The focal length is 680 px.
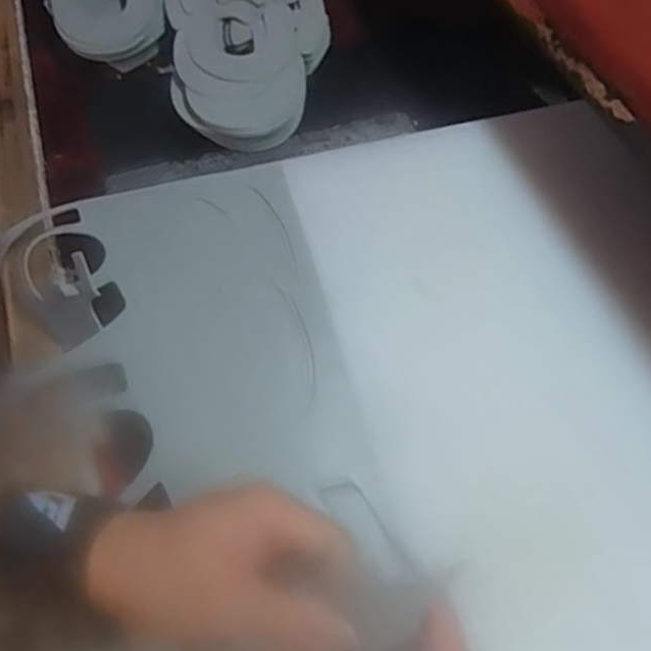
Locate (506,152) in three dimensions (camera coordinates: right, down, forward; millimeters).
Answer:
(129, -127, 504)

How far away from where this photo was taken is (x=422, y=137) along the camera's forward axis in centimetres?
51.0

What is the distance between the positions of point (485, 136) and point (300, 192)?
14.7cm

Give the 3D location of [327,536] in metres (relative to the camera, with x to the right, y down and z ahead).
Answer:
(-0.001, 0.085, 0.290)

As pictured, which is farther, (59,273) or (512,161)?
(512,161)

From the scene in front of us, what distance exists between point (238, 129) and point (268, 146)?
3.2cm

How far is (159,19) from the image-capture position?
0.57 metres

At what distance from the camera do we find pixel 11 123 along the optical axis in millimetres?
515

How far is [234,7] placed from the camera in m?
0.58

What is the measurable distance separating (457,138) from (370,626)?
0.35 m

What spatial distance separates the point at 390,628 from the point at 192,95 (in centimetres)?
41.2

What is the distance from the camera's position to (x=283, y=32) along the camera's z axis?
22.09 inches

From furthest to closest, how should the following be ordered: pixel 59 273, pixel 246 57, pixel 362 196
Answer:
1. pixel 246 57
2. pixel 362 196
3. pixel 59 273

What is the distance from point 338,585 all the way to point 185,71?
1.360ft

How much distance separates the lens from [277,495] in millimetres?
296

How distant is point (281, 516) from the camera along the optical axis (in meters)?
0.29

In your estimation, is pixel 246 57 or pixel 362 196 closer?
pixel 362 196

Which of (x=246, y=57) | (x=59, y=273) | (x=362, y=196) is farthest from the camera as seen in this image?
(x=246, y=57)

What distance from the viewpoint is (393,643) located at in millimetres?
273

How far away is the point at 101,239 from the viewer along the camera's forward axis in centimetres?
43.5

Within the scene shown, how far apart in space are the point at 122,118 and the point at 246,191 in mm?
160

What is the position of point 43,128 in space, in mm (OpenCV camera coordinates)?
(-246, -173, 557)
